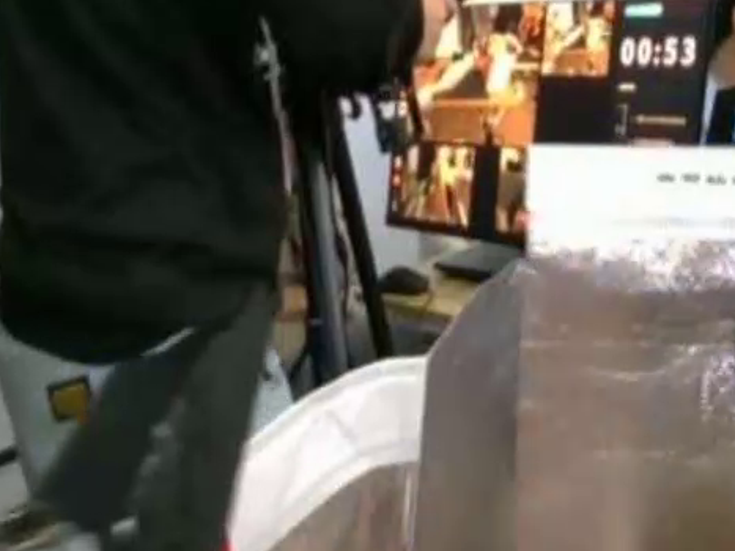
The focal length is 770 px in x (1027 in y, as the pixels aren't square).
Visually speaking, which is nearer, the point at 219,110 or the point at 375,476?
the point at 375,476

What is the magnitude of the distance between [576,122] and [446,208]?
0.306m

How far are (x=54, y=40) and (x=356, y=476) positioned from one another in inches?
25.00

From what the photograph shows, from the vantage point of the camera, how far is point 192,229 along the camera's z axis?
82.1 centimetres

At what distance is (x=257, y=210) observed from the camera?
0.888 m

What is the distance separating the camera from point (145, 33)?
0.777m

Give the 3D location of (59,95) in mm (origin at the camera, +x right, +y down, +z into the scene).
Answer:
(-292, -127, 773)

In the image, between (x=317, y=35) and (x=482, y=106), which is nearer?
(x=317, y=35)

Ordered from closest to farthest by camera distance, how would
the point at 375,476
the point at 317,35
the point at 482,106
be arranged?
1. the point at 375,476
2. the point at 317,35
3. the point at 482,106

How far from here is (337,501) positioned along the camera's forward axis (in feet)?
0.807

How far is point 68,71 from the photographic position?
777 mm

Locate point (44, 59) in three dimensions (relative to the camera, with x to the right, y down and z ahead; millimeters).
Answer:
(-306, -153, 775)

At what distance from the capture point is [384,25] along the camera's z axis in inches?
31.52

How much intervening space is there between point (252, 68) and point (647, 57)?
0.626m

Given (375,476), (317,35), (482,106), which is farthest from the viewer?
(482,106)

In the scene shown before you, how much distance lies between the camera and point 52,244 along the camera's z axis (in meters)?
0.790

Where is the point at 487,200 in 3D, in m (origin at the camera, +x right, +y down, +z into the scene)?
(0.217, -0.099, 1.375)

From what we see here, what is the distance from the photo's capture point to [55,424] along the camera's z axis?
2.699 ft

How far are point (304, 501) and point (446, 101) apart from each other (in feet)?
4.140

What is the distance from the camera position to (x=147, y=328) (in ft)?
2.655

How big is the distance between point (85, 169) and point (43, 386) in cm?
17.9

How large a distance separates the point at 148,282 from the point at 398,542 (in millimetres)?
573

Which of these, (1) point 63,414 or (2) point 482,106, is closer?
(1) point 63,414
